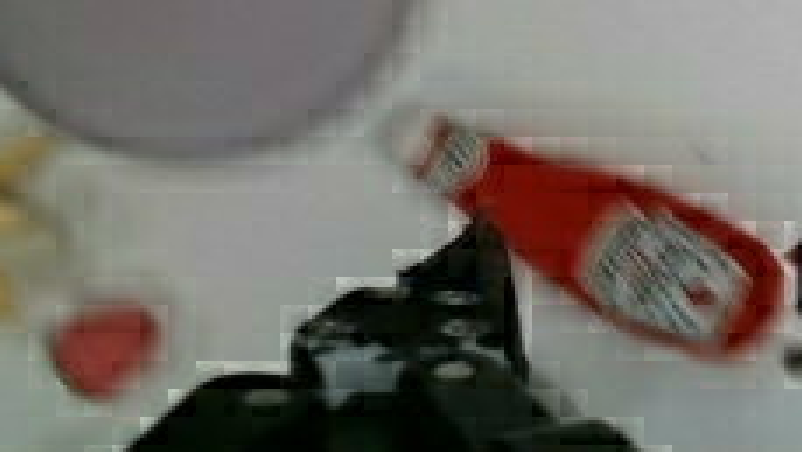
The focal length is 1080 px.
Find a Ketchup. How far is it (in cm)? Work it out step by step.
Pixel: (677, 278)
Opposite edges: (407, 159), (773, 316)
Span in the image = √((773 - 407)² + (316 - 159)²) = 398 px
Physical span ≈ 19.4 cm
Distance from the camera = focal length × physical span / span in the image = 1080 × 19.4 / 398 = 52.6 cm
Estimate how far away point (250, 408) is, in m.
0.102
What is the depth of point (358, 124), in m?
0.556
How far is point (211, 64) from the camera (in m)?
0.551
